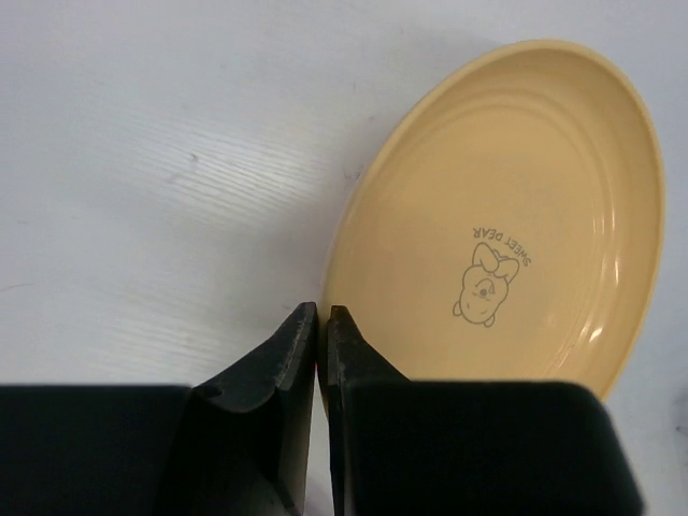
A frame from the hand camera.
Question: From where this photo was taken, how far away is the spot at pixel 133,218? Report lengths in cm.
Answer: 22.5 centimeters from the camera.

Question: Is the spot at pixel 190,92 nearer to the point the photo was taken from than the spot at pixel 417,119?
Answer: no

Question: Say whether the spot at pixel 217,303 is located less than 40 centimeters from the camera that shot this.
Answer: yes

Question: Which one is closer to the lens, the spot at pixel 490,25 or the spot at pixel 446,244, in this image?
Answer: Pretty sure it's the spot at pixel 446,244.

Question: What is the depth value of the spot at pixel 404,188? Report lengths in cm.
Answer: 16.6 centimeters.

